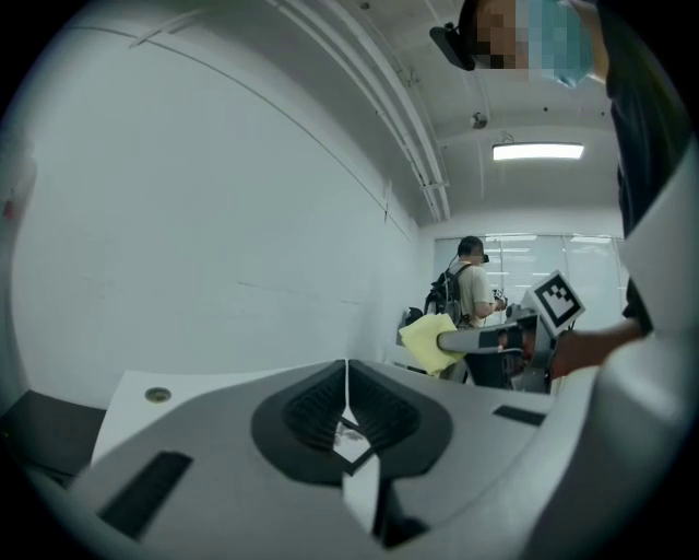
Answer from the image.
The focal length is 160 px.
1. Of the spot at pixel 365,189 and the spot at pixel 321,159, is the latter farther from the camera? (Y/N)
N.
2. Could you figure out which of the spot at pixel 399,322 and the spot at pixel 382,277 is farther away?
spot at pixel 399,322
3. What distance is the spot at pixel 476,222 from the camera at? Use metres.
2.28
